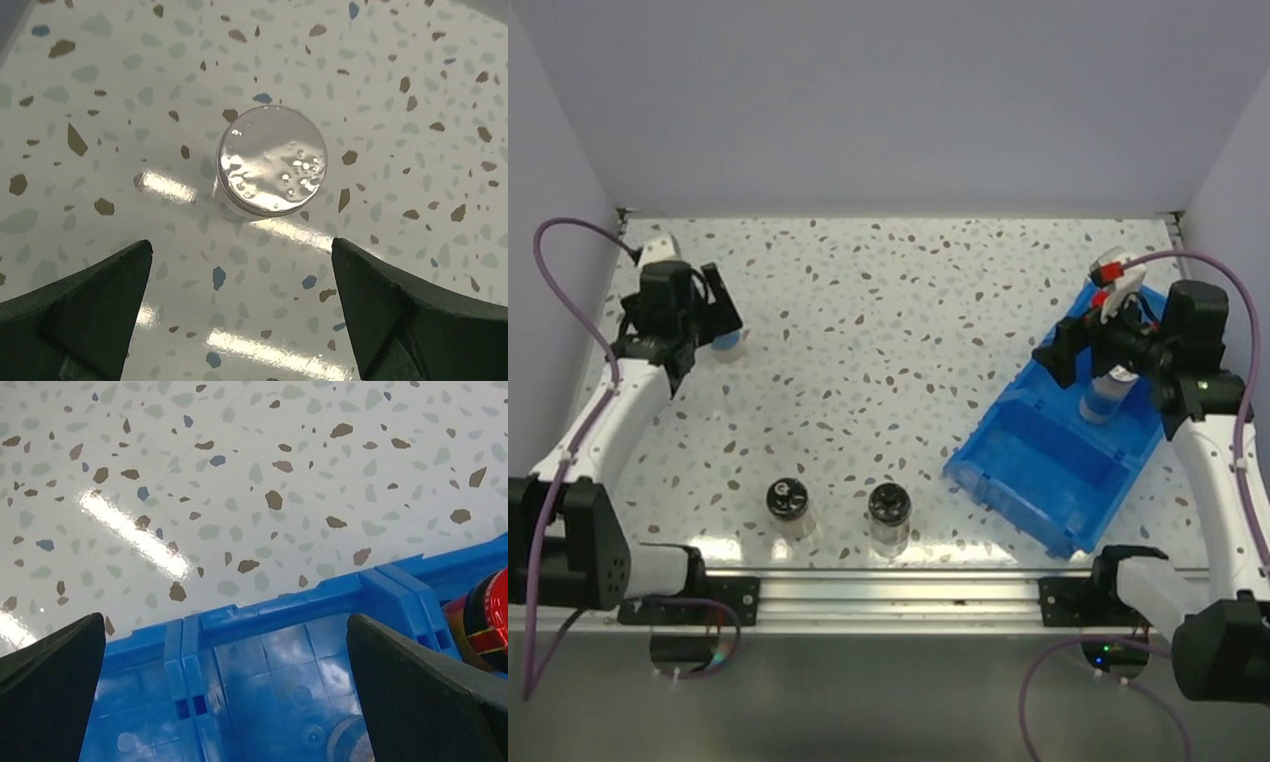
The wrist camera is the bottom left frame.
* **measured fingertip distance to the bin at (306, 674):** 0.229 m
